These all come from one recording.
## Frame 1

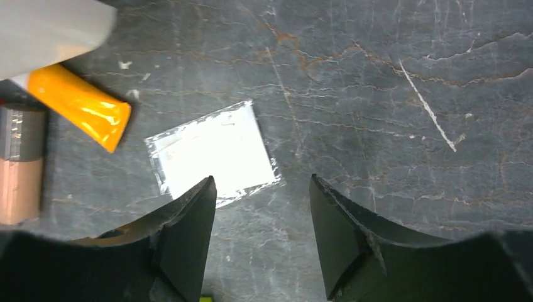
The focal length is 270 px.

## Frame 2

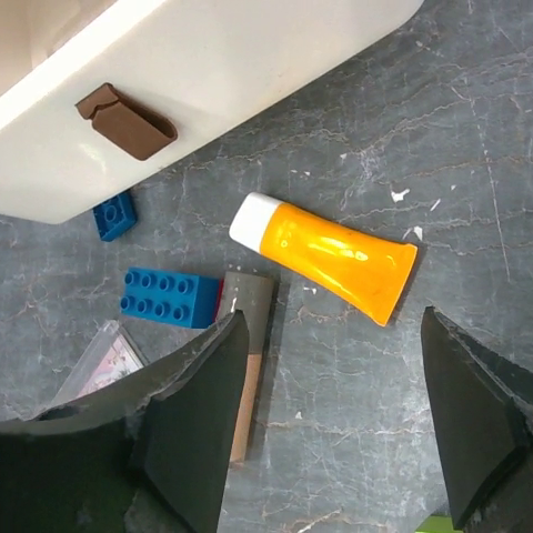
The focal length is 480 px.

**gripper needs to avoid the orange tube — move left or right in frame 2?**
Left.

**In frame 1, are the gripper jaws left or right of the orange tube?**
Right.

